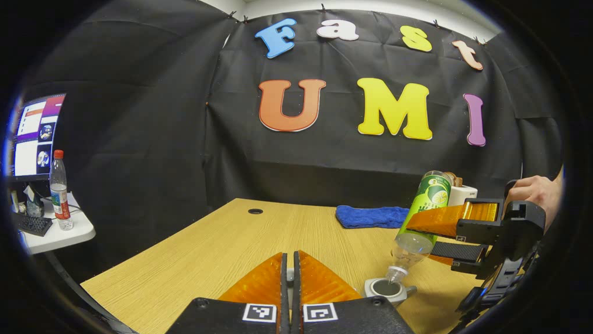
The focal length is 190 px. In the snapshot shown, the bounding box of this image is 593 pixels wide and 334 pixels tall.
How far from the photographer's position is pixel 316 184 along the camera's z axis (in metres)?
0.74

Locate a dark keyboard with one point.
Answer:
[33,224]

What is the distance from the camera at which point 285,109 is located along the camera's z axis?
0.79 m

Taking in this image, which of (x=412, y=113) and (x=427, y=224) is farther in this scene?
(x=412, y=113)

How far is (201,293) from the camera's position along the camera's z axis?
18.1cm

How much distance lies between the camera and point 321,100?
75.4cm

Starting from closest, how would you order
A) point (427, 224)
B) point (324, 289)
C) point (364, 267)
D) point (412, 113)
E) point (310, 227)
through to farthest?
point (324, 289)
point (427, 224)
point (364, 267)
point (310, 227)
point (412, 113)

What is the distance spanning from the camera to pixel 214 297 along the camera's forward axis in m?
0.18

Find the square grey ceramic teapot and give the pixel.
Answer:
[387,289]

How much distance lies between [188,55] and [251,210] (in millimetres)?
889

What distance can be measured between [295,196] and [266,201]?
0.14 m

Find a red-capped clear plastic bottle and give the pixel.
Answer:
(59, 189)

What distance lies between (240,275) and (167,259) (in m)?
0.15

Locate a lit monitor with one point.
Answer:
[34, 136]

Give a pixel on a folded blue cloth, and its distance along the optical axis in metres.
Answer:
[372,216], 0.547 metres

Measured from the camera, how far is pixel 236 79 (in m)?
0.82

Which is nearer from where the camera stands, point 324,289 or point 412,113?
point 324,289

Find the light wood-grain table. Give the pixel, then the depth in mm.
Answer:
[219, 243], 353 mm

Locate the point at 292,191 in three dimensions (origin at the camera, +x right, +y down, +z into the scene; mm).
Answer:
(-15, 118, 764)

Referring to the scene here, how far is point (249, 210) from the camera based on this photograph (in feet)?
2.02

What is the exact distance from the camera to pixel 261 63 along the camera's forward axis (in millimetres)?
825

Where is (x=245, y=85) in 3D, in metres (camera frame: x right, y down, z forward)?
(-0.246, -0.461, 0.817)

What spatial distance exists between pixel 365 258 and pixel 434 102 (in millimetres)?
779
